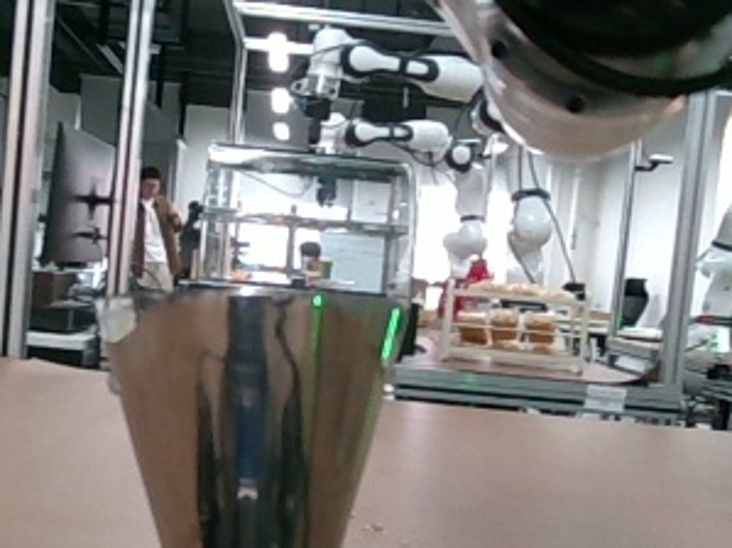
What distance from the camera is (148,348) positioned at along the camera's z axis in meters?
0.125

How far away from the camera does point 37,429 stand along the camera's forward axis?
33.18 inches

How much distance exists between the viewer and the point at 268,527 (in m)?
0.128

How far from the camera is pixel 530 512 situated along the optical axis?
0.726m

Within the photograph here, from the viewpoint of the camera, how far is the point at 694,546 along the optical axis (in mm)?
675

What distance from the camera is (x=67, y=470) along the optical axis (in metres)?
0.702

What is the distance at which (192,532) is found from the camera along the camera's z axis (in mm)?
130

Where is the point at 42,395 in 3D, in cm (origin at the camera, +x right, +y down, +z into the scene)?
(-36.2, 13.5, 103.6)

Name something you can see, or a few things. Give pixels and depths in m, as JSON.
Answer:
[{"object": "jigger", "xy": [253, 453], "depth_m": 0.126}]

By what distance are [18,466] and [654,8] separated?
22.86 inches

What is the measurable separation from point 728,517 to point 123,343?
2.485 feet

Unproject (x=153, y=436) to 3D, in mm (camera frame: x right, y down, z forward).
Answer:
(-29, 22, 128)

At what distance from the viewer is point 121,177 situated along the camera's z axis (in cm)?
191.0
